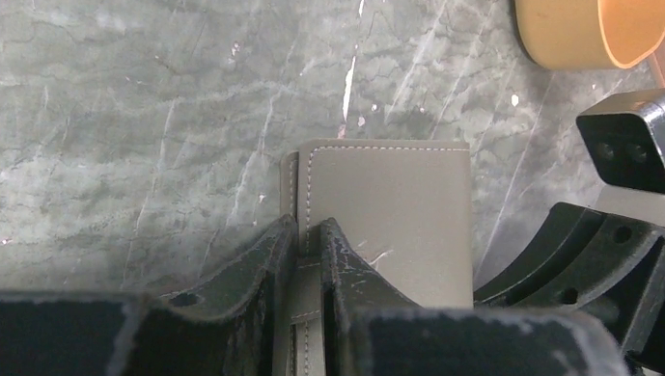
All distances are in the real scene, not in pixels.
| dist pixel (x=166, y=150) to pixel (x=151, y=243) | 29 mm. |
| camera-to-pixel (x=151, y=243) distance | 127 mm. |
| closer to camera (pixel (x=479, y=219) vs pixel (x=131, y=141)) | Pixel (x=131, y=141). |
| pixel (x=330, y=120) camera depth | 160 mm. |
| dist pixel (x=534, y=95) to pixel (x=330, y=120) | 147 mm. |
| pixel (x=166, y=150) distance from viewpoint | 126 mm. |
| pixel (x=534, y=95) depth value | 243 mm. |
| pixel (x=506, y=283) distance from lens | 189 mm. |
